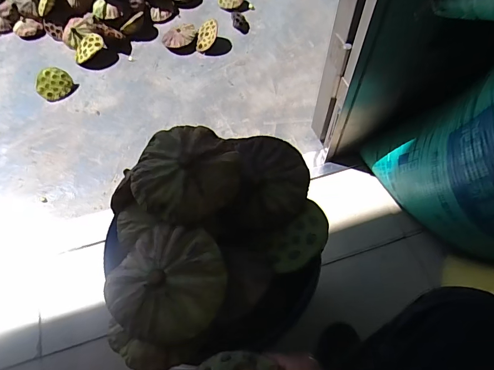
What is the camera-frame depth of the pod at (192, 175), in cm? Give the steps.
Edges: (129, 176), (240, 176)
True span across the line of sight ~ 12.8 cm
Apparent span = 240 - 129 = 111 px
Focal length ~ 340 px
Depth = focal length * true span / apparent span = 340 * 12.8 / 111 = 39.2 cm
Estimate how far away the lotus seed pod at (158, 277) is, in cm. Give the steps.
Edges: (104, 286), (226, 285)
True span across the line of sight ~ 12.9 cm
Apparent span = sqrt((226 - 104)**2 + (286 - 285)**2) = 122 px
Depth = focal length * true span / apparent span = 340 * 12.9 / 122 = 36.0 cm
